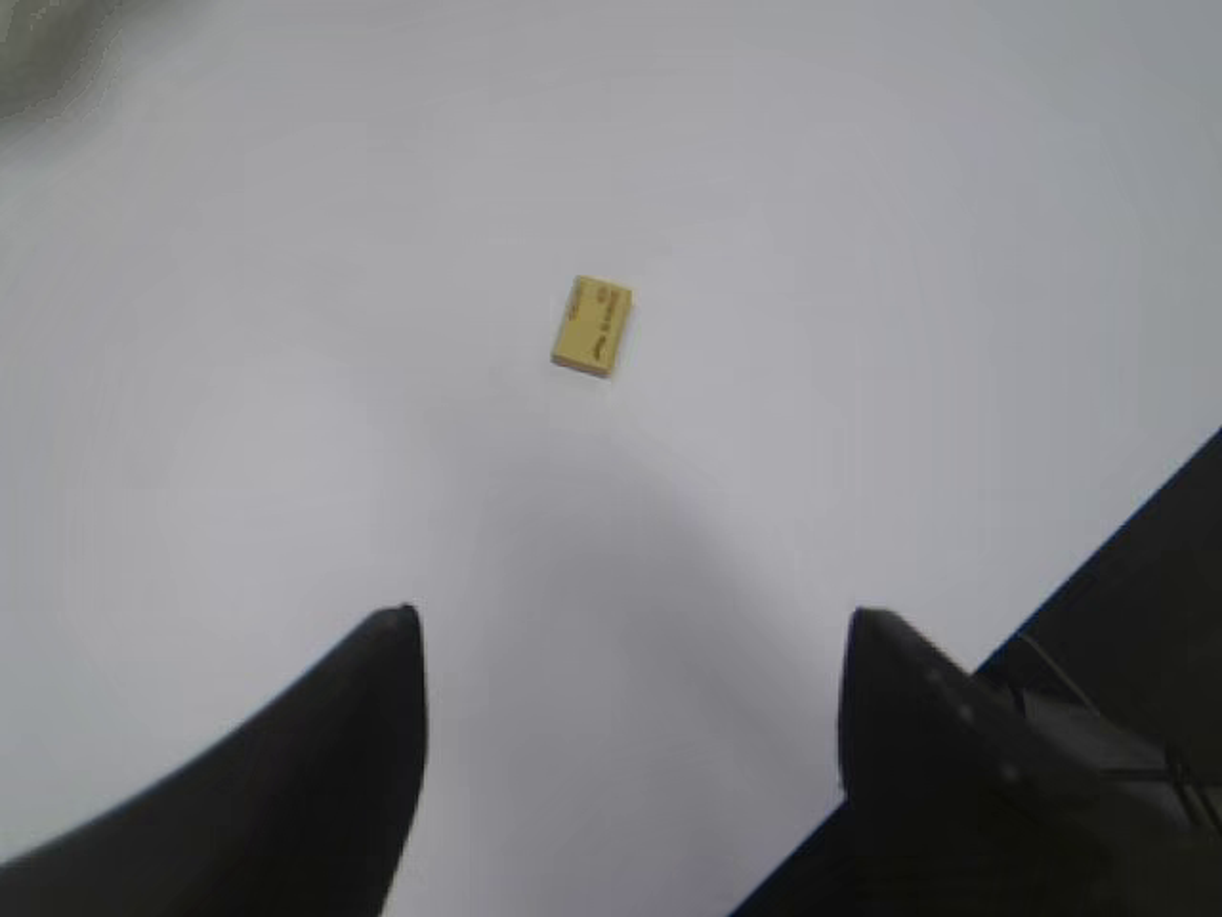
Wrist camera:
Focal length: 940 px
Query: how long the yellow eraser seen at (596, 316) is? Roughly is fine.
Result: ~3 cm
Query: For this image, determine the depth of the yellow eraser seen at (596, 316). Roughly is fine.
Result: ~33 cm
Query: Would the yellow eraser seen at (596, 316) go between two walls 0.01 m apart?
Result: nope
